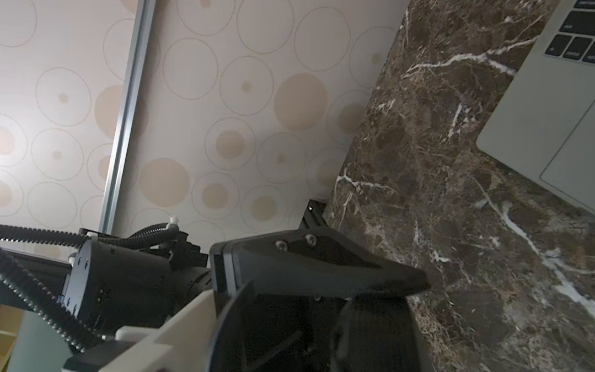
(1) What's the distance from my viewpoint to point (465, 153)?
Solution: 0.470 meters
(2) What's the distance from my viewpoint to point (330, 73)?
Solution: 0.738 meters
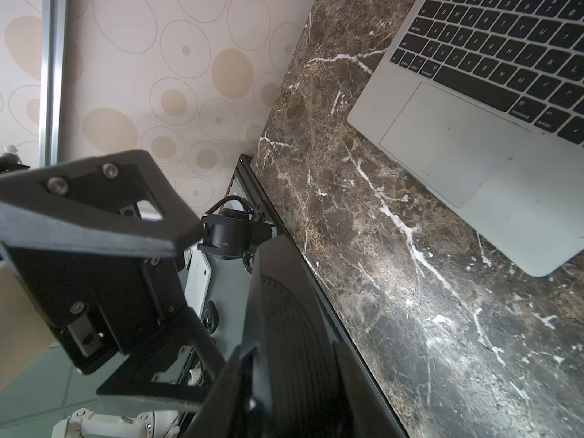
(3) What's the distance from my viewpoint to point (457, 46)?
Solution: 0.276 meters
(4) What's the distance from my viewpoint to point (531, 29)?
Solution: 0.226 meters
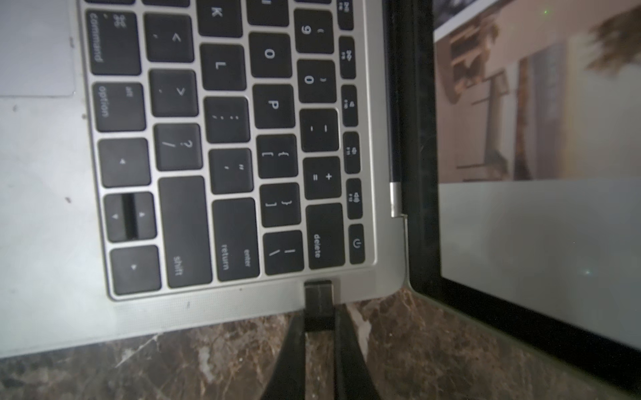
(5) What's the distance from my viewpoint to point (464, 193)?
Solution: 0.079 meters
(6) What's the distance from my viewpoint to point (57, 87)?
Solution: 0.078 meters
